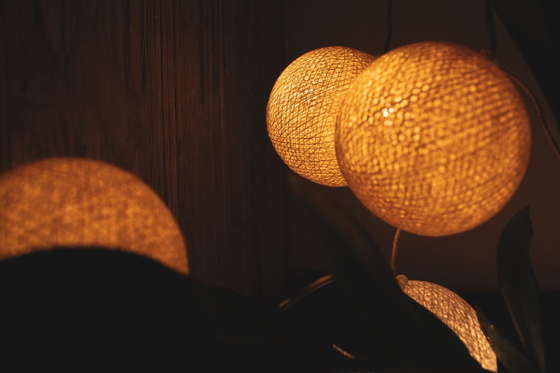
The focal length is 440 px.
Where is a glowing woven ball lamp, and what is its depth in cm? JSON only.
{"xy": [433, 139], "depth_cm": 14.1}
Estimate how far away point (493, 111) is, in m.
0.14
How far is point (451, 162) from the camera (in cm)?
14.1
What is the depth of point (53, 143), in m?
0.20
